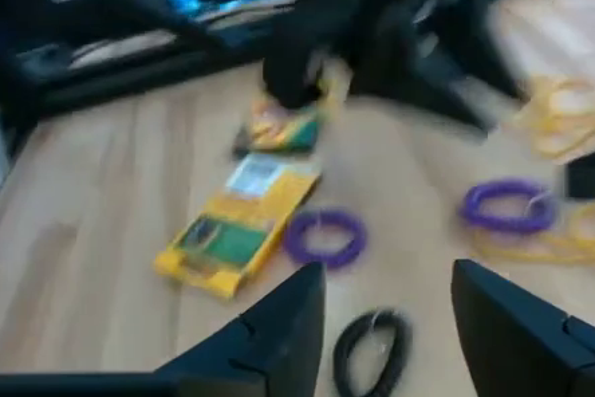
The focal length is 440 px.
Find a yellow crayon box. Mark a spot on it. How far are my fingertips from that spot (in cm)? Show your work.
Where the fingertips would meet: pixel (399, 285), depth ≈ 10.9 cm
Yellow crayon box: pixel (215, 255), depth ≈ 28.8 cm
Forward = object depth − fingertip depth = 28.8 − 10.9 = 17.9 cm
Right of the fingertips ≈ -10.4 cm
Down from the fingertips ≈ 1.1 cm
Distance = √(forward² + right² + down²) = √(17.9² + (-10.4)² + 1.1²) = 20.7 cm
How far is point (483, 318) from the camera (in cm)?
8.9
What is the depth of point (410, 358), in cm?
22.9
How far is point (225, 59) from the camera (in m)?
0.485
